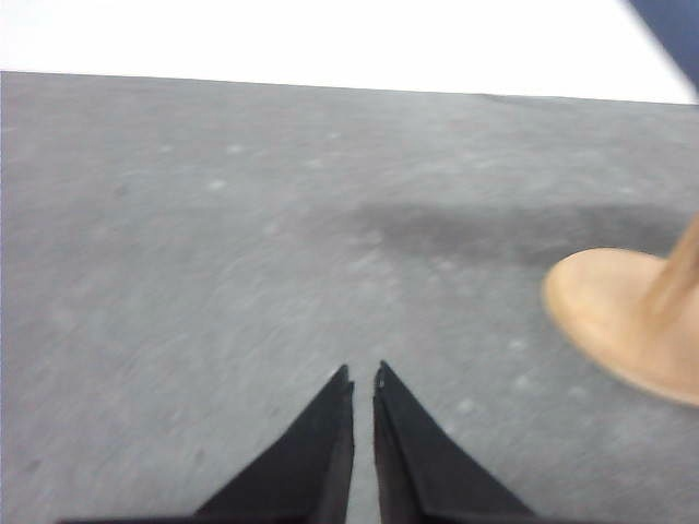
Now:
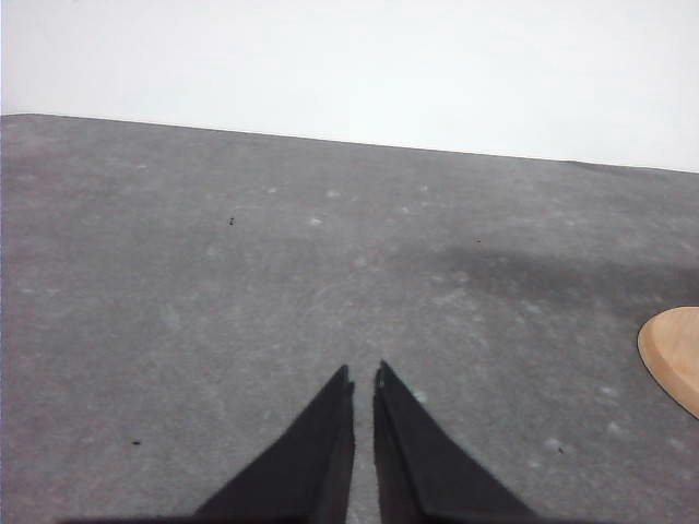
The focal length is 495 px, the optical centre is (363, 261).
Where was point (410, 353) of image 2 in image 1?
[326, 327]
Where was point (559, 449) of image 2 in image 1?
[472, 410]
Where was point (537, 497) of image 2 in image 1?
hidden
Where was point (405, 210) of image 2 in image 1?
[316, 163]
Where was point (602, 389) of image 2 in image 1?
[511, 343]
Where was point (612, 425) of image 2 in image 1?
[521, 379]
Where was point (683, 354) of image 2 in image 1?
[583, 299]
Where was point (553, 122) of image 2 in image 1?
[462, 55]
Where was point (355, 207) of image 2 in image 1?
[262, 164]
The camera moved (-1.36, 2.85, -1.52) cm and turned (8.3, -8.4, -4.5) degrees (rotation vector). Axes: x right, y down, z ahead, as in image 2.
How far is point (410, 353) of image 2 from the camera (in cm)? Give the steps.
In image 1: (326, 327)
Lens distortion: small
Corrected for the turn = (326, 327) rotated by (-8.3, 8.4, 4.5) degrees = (391, 402)
Shift in y = 402 - 353 = 49 px
Pixels from centre = 402 - 261 = 141 px
Depth = (focal length · move down - pixels from centre · move ahead) / shift = (495 · 2.85 - 141 · (-1.52)) / 49 = (1410.75 - (-214.32)) / 49 = 1625.07 / 49 = 33.2 cm
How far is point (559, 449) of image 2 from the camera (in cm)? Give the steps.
In image 1: (472, 410)
Lens distortion: small
Corrected for the turn = (472, 410) rotated by (-8.3, 8.4, 4.5) degrees = (544, 514)
Shift in y = 514 - 449 = 65 px
Pixels from centre = 514 - 261 = 253 px
Depth = (focal length · move down - pixels from centre · move ahead) / shift = (495 · 2.85 - 253 · (-1.52)) / 65 = (1410.75 - (-384.56)) / 65 = 1795.31 / 65 = 27.6 cm
